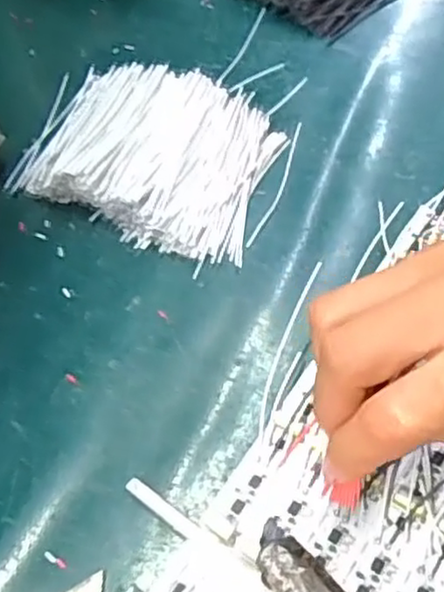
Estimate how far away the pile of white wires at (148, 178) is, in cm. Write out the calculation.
Edge pixels: (26, 157), (242, 256)
Actual size ≈ 11.7 cm
Size in pixels = √((242 − 26)² + (256 − 157)²) = 238 px
Focal length ≈ 690 px
Distance = focal length × actual size / size in pixels = 690 × 11.7 / 238 = 33.9 cm
